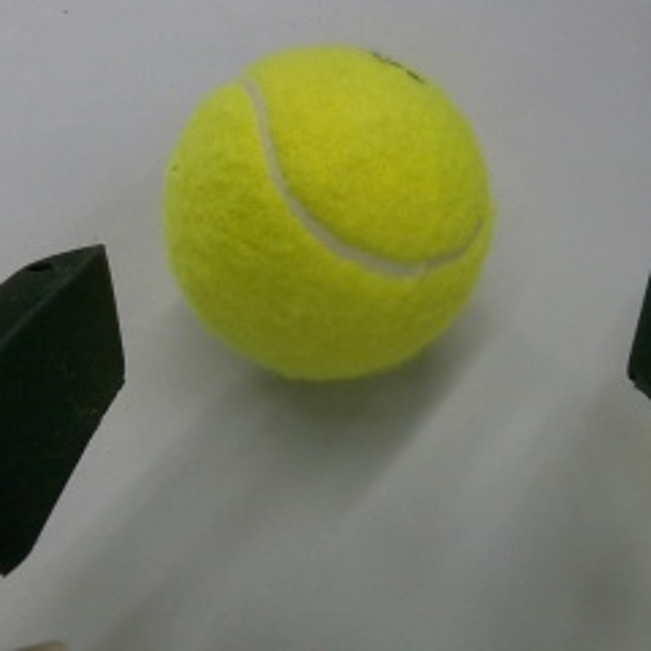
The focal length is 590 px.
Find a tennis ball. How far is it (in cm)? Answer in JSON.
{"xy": [329, 210], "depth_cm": 9.2}
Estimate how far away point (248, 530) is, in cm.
12.6
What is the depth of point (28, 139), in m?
0.17
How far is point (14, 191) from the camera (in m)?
0.16
